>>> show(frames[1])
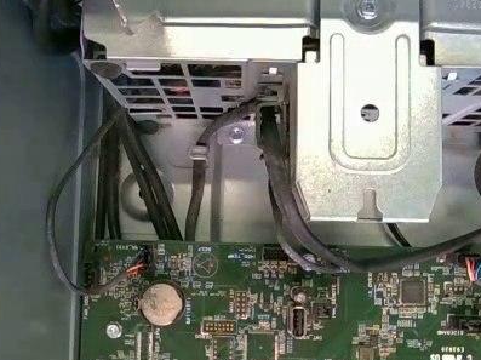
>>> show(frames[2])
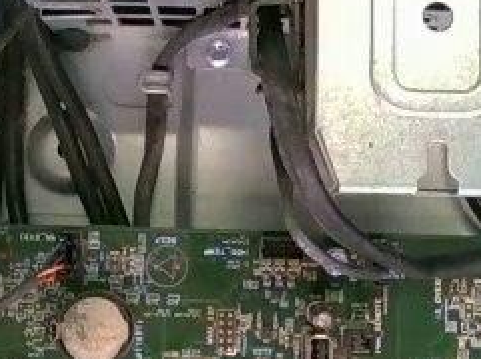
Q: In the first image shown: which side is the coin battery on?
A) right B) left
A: B
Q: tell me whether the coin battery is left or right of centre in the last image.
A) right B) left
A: B
